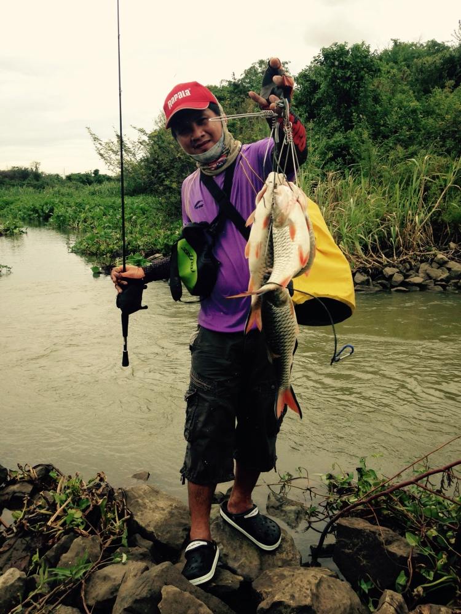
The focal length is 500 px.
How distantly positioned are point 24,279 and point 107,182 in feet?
125

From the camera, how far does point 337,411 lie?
402 cm

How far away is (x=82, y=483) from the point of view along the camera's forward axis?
282 cm

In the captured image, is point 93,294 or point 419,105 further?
point 419,105

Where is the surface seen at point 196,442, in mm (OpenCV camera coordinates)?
(-158, 626, 2332)

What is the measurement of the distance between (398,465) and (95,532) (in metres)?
1.90

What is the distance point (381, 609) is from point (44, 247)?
1369 centimetres

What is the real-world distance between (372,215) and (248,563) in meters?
6.83

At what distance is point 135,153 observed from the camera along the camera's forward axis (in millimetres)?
15188

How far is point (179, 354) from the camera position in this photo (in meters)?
5.32

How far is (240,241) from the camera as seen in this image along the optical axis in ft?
7.69

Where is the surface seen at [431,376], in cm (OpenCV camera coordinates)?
(186, 64, 467)

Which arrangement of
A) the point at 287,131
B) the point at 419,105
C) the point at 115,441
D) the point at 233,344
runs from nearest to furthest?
the point at 287,131
the point at 233,344
the point at 115,441
the point at 419,105

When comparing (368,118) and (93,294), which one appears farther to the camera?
(368,118)

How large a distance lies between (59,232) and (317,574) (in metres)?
18.3

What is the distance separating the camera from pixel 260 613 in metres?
1.97

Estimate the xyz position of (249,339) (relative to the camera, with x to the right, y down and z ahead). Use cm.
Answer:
(9, 15, 234)

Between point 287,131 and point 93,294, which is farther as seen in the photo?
point 93,294

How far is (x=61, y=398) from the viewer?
14.3 feet

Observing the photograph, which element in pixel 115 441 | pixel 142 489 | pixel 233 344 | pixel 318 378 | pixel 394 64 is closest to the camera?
pixel 233 344

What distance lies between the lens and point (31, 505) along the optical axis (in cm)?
271

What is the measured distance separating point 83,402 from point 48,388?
486 mm

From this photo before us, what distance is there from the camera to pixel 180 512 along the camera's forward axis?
266cm
